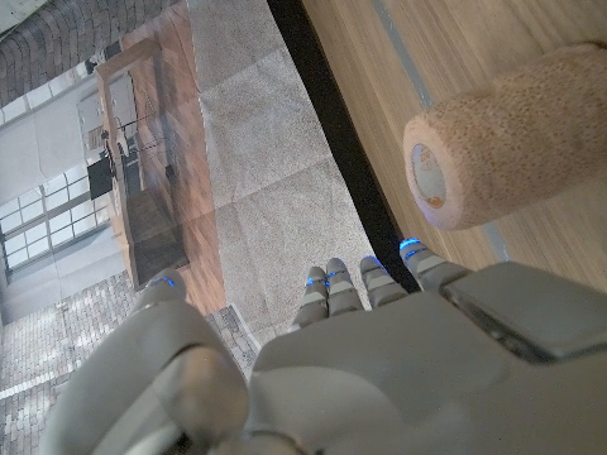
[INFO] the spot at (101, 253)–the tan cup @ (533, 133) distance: 65 cm
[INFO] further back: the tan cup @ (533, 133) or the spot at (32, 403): the spot at (32, 403)
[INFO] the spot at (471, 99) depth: 14 cm
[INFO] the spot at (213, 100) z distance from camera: 57 cm
